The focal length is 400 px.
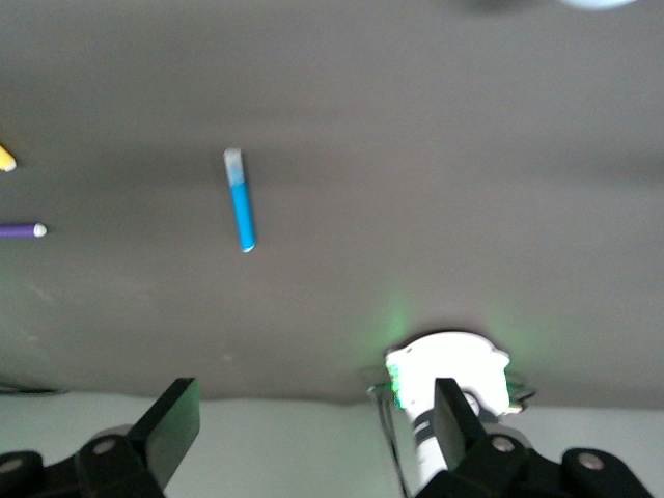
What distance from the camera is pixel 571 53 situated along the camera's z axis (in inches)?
12.54

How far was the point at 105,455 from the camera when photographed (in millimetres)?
102

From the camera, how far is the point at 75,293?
584 mm

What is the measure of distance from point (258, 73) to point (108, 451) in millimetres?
316

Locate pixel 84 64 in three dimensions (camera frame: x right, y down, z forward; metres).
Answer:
(-0.218, -0.162, 0.347)

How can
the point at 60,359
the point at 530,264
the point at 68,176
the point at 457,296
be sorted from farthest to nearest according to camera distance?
the point at 60,359 → the point at 457,296 → the point at 530,264 → the point at 68,176

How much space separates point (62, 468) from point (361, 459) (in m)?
0.73

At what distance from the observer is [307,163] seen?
40.6 cm

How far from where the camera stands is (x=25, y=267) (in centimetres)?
54.8

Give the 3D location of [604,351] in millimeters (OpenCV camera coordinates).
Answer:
(422, 158, 622)

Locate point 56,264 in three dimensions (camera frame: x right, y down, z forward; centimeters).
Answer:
(-37.8, 1.8, 54.1)

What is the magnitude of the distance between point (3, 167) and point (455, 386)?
0.50 metres

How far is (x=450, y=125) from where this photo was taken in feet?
1.21

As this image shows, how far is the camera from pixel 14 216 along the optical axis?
0.48m

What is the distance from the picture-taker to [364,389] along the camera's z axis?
75.2cm

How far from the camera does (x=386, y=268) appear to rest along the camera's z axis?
0.51 metres

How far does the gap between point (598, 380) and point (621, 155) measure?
18.71 inches

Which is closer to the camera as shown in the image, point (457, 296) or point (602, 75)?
point (602, 75)

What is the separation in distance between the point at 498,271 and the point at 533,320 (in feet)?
0.42

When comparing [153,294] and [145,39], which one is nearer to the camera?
[145,39]

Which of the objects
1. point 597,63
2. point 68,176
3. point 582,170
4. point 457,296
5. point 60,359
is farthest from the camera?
point 60,359

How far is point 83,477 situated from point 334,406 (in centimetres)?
76.1
